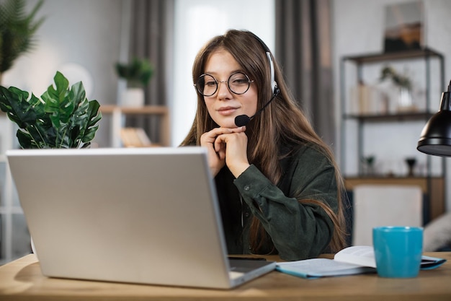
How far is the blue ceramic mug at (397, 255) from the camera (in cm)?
106.4
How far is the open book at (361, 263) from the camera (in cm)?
116.0
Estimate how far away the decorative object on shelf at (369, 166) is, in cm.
455.1
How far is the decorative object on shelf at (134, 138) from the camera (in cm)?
480.1
